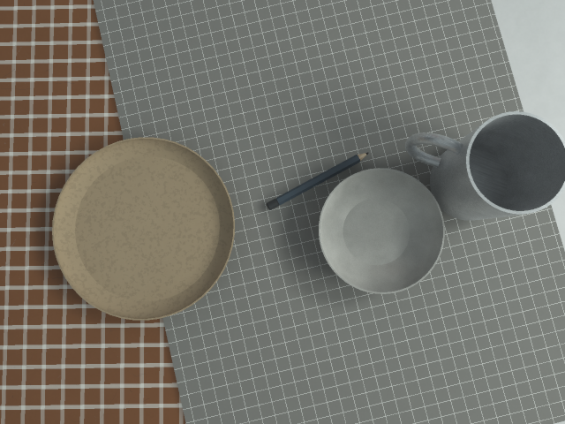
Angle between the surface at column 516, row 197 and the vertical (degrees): 1
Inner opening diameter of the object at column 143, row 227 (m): 0.18
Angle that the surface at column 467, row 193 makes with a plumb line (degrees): 1
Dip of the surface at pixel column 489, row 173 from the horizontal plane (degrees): 0
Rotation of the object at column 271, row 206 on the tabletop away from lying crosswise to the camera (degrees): 28
